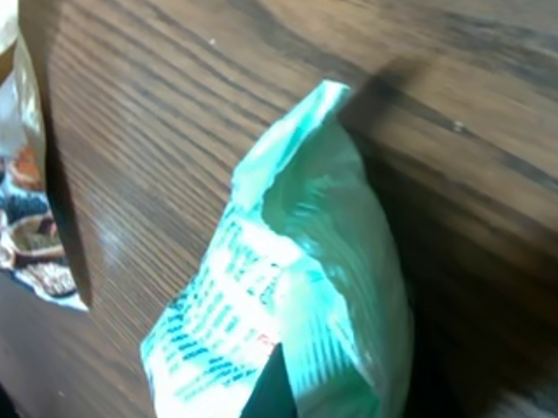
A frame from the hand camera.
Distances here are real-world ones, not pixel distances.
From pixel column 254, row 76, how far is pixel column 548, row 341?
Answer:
approximately 71 millimetres
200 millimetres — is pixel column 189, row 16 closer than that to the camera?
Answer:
yes
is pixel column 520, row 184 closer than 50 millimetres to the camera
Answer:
no
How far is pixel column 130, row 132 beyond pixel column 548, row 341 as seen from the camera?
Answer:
approximately 77 millimetres
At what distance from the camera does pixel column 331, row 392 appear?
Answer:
approximately 74 millimetres
